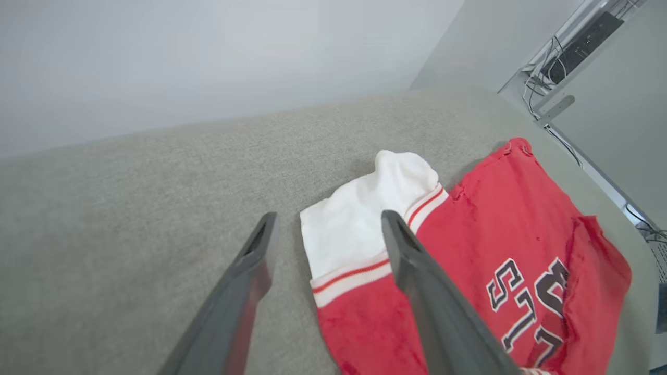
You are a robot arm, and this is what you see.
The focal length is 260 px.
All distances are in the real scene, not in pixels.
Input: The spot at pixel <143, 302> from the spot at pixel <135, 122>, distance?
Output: 28.6 cm.
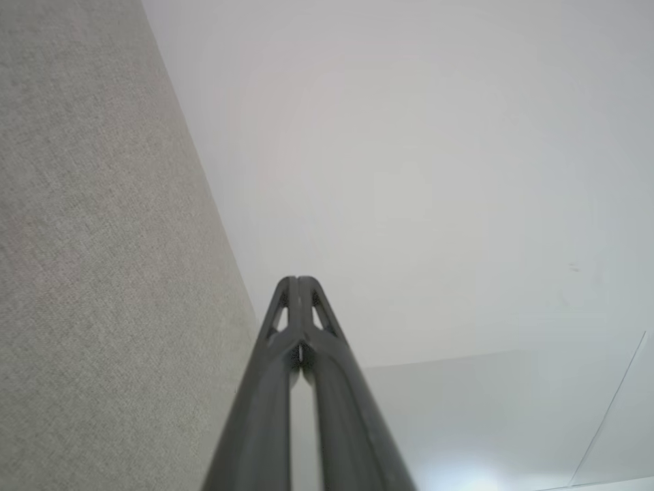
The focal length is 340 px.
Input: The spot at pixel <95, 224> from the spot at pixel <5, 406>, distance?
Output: 10.7 cm.
